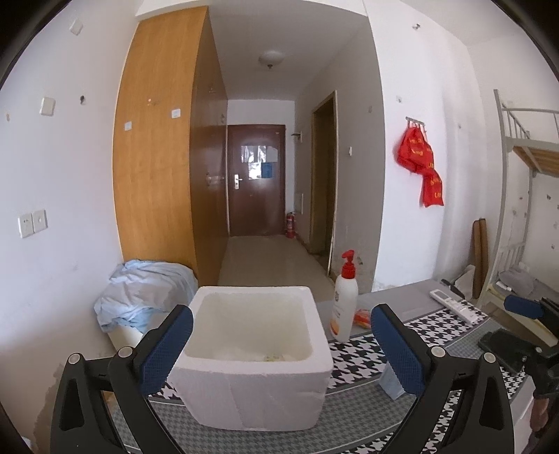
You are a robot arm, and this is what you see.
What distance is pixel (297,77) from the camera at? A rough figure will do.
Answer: It's about 2.4 metres away.
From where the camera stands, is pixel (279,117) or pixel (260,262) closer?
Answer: pixel (260,262)
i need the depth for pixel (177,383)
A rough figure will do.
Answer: Roughly 0.2 metres.
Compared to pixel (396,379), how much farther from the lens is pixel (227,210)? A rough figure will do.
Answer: Roughly 3.4 metres.
